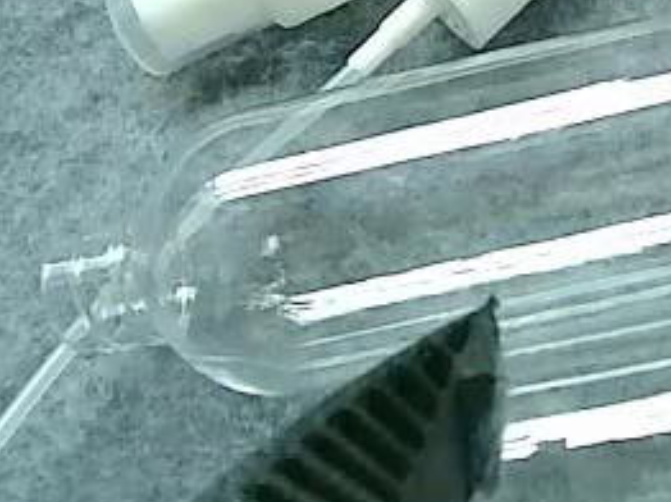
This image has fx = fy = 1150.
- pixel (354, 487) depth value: 4.1 inches
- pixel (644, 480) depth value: 6.5 inches
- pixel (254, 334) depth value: 7.5 inches
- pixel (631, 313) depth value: 6.8 inches
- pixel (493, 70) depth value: 7.4 inches
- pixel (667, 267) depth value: 6.8 inches
